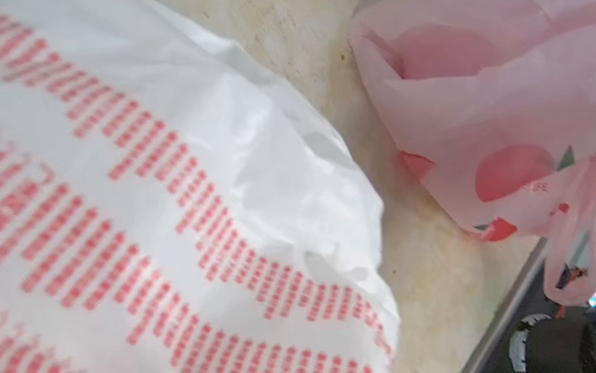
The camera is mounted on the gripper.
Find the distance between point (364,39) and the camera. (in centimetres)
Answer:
41 centimetres.
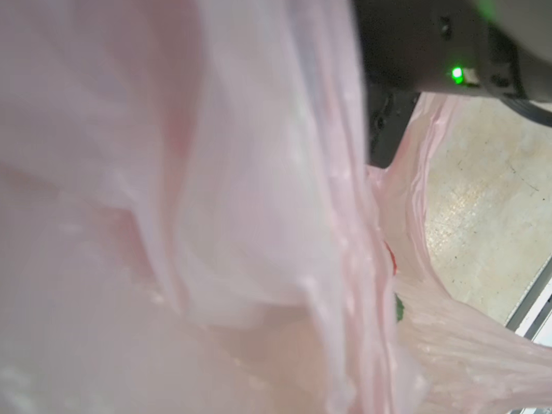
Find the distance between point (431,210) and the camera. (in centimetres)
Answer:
22 centimetres.
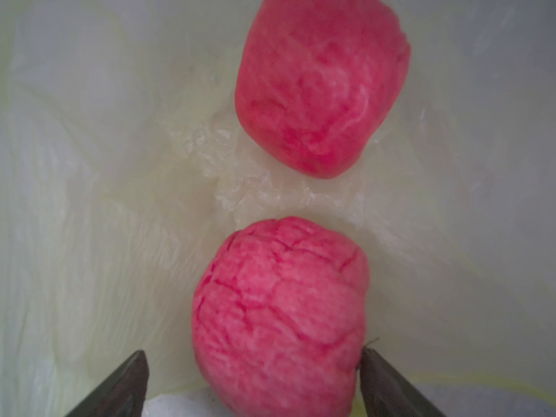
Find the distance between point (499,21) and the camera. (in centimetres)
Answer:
16 centimetres.
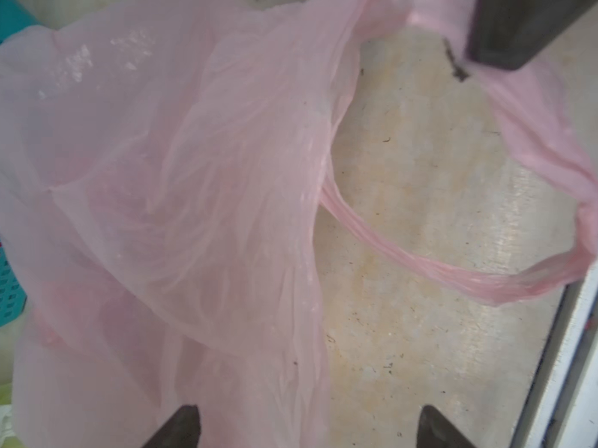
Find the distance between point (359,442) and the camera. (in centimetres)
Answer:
22 centimetres.
